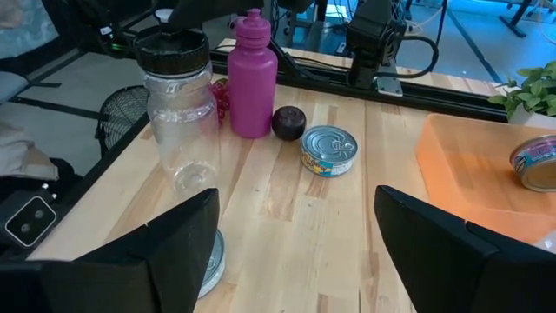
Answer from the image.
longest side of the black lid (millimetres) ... 63
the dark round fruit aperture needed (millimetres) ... 53
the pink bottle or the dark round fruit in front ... pink bottle
